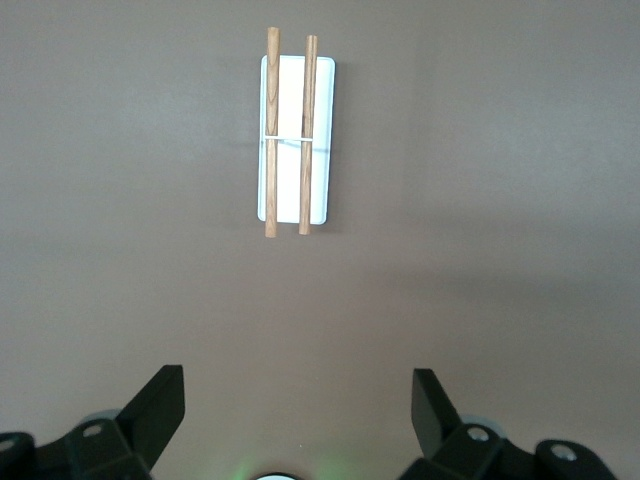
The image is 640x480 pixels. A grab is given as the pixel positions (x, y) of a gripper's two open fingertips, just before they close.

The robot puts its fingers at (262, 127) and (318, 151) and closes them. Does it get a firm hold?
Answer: Yes

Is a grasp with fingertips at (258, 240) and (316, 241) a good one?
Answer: No

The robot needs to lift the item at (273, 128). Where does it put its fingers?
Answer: [[260, 137], [321, 140]]

